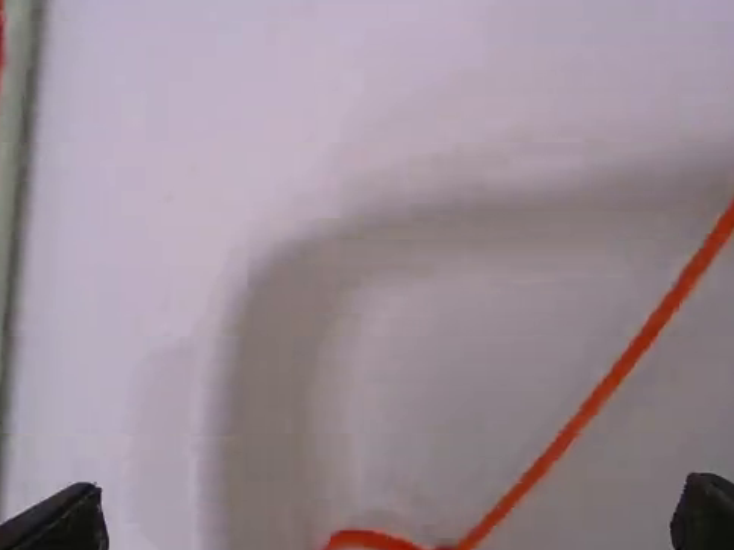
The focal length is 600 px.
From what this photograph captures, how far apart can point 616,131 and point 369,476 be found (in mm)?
127

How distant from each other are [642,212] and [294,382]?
11.0 centimetres

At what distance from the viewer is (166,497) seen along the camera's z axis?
227 millimetres

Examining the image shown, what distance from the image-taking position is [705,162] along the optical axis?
0.15 m

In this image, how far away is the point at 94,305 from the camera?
254mm

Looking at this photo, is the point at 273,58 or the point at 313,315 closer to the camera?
the point at 313,315

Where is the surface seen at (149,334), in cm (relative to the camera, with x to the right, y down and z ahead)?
(-8.6, 2.4, 23.8)

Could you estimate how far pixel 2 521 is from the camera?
0.26 metres

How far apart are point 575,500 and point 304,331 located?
93mm

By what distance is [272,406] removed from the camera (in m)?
0.18

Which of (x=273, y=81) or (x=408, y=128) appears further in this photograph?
(x=273, y=81)

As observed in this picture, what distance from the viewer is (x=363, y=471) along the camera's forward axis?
0.19m

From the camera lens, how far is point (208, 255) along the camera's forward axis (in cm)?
22.8

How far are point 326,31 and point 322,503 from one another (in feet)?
0.53

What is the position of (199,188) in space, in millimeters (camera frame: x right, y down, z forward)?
(-64, -33, 233)

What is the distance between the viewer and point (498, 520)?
167 millimetres

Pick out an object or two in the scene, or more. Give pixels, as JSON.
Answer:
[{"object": "red cable tie", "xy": [616, 379]}]

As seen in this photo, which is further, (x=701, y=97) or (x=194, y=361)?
(x=194, y=361)
